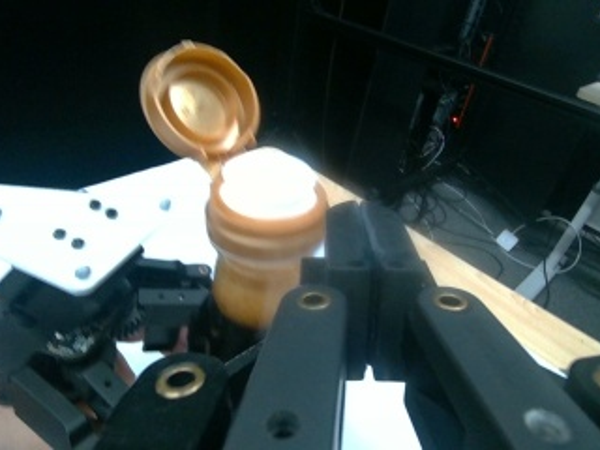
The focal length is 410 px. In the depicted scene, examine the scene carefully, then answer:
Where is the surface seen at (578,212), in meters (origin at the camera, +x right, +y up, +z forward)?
(0.972, 0.043, 1.351)

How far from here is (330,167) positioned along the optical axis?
155.0 cm

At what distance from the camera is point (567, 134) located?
1.39 meters

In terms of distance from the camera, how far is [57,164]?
1056 mm

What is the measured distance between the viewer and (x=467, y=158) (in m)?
1.85

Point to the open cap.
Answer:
[199, 100]

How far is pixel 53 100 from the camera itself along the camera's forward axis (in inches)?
38.69

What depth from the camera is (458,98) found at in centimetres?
174.7

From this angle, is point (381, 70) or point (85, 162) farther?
point (381, 70)

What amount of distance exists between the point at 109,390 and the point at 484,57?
1.90 meters

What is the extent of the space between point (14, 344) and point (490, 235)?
174.8 centimetres

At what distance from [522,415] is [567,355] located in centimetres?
44.0

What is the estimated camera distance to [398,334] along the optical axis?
0.08 metres

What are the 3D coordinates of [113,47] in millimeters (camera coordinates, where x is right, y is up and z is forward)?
(-455, 434, 1008)

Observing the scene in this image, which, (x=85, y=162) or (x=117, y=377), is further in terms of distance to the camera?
(x=85, y=162)

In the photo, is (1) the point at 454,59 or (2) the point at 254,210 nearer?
(2) the point at 254,210

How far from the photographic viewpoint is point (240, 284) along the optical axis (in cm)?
12.3

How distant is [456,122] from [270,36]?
0.97 m
